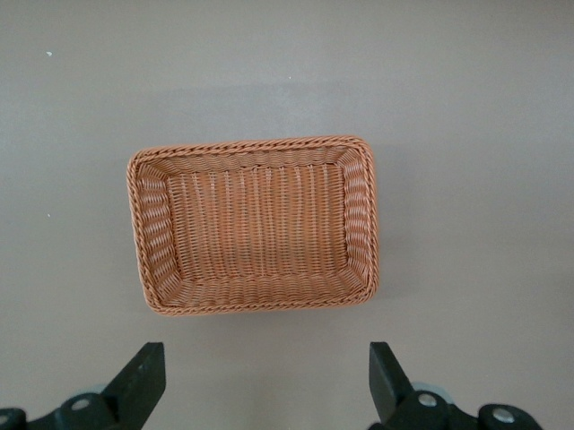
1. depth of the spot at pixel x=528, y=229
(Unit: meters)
0.559m
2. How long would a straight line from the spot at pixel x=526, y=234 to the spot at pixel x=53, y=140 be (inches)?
30.0in
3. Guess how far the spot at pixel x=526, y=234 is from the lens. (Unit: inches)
22.0in
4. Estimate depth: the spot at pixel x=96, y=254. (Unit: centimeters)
55.7cm
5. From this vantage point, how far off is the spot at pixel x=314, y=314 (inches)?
22.7in
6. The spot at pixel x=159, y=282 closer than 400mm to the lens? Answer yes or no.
No
